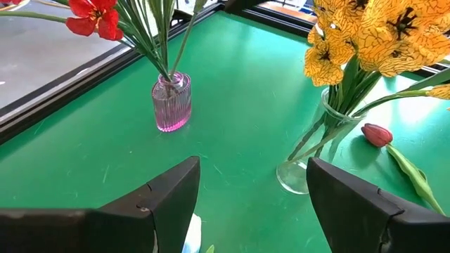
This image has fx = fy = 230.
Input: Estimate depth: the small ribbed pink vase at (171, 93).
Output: ~31.5 centimeters
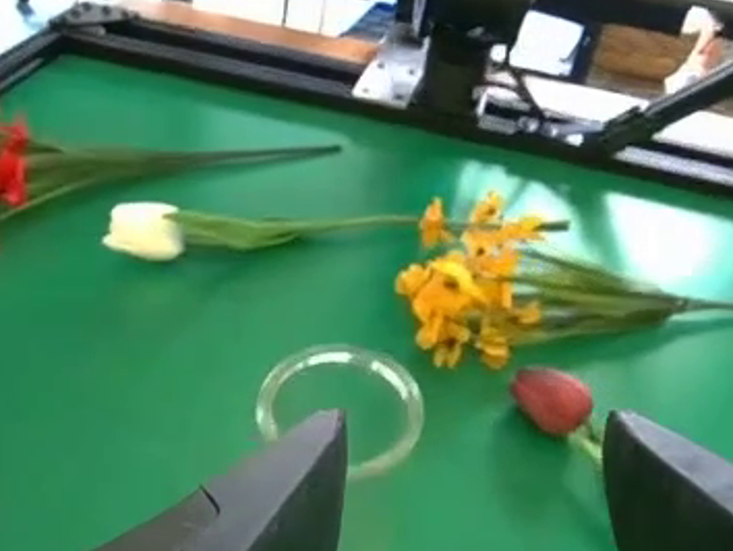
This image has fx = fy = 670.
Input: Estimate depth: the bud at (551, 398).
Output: ~36.0 centimeters
